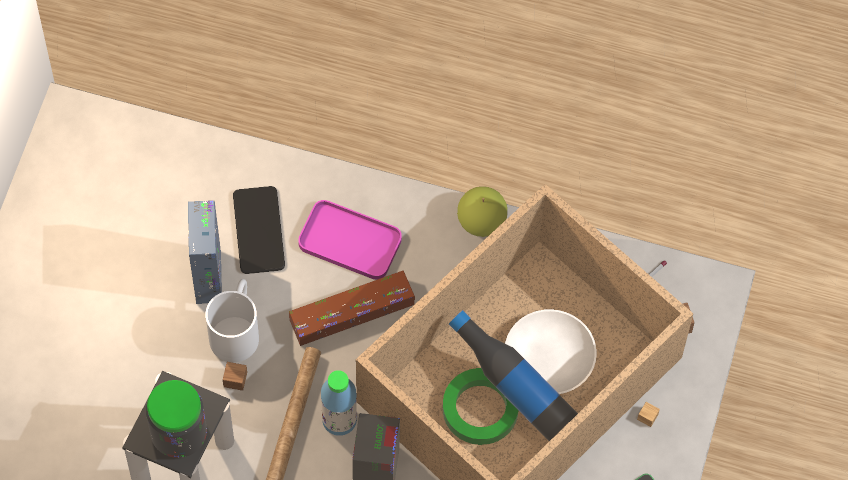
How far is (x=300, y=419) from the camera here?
163.13 inches

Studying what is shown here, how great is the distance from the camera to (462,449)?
3.964m

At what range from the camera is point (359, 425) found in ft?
13.192

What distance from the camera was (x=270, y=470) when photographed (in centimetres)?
410.3

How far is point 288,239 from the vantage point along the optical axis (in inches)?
168.74

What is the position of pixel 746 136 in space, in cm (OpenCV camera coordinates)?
(60.5, -19.4, 519.3)

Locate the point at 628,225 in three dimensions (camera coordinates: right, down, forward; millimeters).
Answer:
(378, -27, 5112)

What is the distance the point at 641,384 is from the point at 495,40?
1309 mm

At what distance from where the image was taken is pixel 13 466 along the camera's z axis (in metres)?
4.123

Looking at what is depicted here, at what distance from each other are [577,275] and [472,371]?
9.35 inches

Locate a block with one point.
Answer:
[648, 414]

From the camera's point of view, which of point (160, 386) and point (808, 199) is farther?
point (808, 199)

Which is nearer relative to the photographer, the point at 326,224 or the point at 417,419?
the point at 417,419

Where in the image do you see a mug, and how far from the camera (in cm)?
(232, 324), 422.0 cm

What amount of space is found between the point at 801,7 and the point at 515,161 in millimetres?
647

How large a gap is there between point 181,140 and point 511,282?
57.0 centimetres

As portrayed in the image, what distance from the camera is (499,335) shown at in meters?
4.220

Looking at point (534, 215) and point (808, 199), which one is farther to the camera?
point (808, 199)

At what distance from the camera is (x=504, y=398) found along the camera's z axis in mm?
4164
